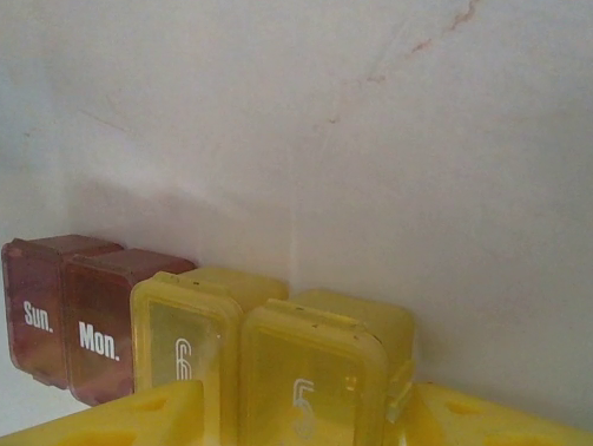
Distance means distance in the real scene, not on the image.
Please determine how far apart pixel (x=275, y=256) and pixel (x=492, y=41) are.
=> Roughly 6.2 cm.
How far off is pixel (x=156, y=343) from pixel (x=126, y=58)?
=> approx 7.8 cm
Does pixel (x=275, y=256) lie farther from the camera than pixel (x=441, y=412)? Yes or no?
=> yes
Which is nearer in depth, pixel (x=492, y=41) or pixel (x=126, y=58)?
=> Pixel (x=492, y=41) sits closer.
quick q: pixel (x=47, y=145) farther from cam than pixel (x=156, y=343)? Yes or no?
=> yes
